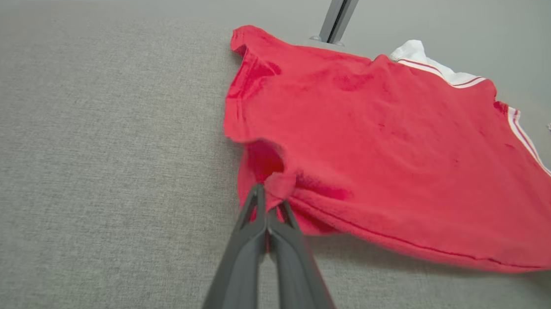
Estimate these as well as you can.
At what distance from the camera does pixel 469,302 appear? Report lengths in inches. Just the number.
7.2

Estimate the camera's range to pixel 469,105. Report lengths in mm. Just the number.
347

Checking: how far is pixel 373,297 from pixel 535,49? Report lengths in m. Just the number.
1.021

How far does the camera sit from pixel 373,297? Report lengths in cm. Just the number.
16.9

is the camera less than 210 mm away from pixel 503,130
No.

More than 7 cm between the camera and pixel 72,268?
Yes.

